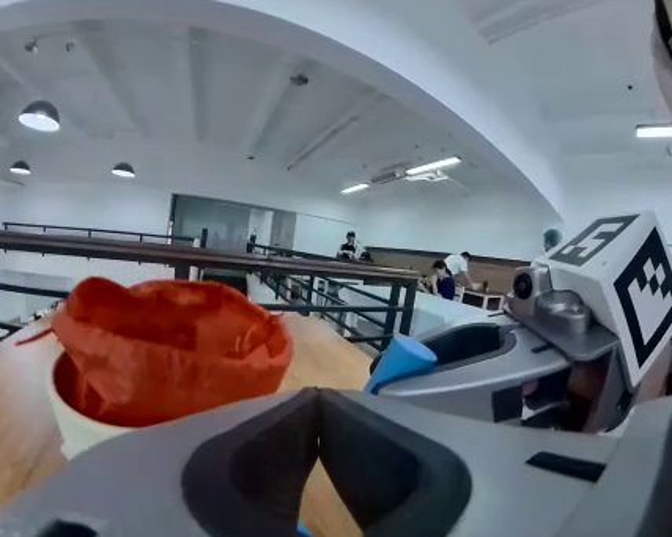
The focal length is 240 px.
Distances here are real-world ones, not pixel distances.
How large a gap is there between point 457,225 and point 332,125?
3.514 meters

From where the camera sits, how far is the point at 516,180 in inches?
90.63

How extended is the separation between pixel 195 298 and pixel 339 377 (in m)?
0.441

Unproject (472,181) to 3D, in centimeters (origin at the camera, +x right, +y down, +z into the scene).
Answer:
(312.6, -196.1, 493.3)

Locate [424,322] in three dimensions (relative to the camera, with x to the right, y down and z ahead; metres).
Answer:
(0.636, 0.381, 1.653)

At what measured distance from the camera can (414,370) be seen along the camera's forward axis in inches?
5.04

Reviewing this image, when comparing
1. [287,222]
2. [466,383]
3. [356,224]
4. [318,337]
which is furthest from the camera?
[356,224]

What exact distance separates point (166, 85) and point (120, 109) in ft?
4.831

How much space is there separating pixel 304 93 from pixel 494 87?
2.863 metres

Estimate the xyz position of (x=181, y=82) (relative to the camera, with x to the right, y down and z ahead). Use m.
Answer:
(-2.552, -3.212, 2.977)

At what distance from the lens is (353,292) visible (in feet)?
7.619

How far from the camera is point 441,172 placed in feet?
14.020

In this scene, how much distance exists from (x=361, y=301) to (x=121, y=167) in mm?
5614

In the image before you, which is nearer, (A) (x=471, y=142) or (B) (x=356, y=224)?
(A) (x=471, y=142)

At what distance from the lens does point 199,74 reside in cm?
286.7

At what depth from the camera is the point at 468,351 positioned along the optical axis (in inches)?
6.72

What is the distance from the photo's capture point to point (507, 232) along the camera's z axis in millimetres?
4318

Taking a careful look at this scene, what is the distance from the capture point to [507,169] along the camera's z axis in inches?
83.67

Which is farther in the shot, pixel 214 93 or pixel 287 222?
pixel 287 222

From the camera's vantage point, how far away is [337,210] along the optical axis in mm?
7015

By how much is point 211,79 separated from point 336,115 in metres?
2.269

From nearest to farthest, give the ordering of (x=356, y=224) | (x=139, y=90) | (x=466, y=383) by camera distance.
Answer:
1. (x=466, y=383)
2. (x=139, y=90)
3. (x=356, y=224)

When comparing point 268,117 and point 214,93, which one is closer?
point 214,93
